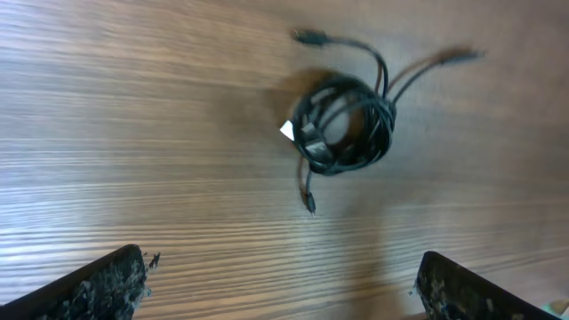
The real-world distance between the spot at (276, 58) and the spot at (265, 160) is approximately 0.085 m.
In the real scene, the spot at (465, 156) and the spot at (516, 261) are separated by 0.316 m, point to point.
Of the spot at (54, 295) and the spot at (265, 160), the one nearer the lens is the spot at (54, 295).
The camera sees the spot at (276, 58) at a depth of 0.220 m.
From the viewpoint of this photo, the spot at (465, 156) is 0.343 m away.
